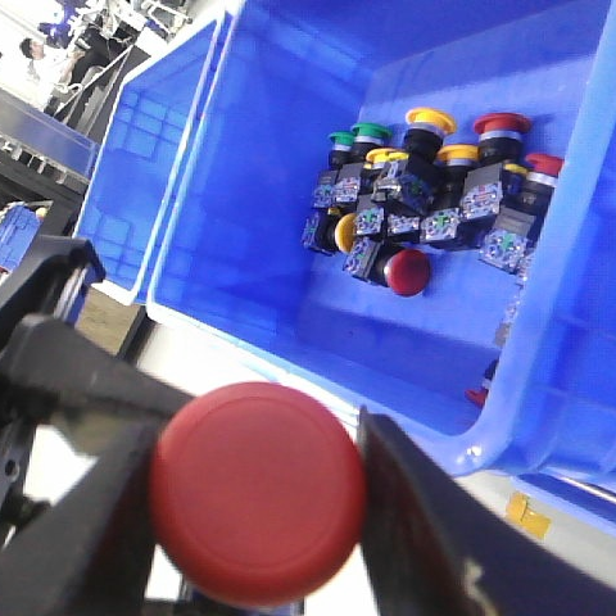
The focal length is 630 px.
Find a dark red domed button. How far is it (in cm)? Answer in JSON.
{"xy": [407, 268], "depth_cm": 50.2}
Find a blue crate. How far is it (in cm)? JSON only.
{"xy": [162, 96], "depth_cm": 101.1}
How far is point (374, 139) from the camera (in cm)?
59.3
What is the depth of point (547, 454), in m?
0.234
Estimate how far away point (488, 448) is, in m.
0.222
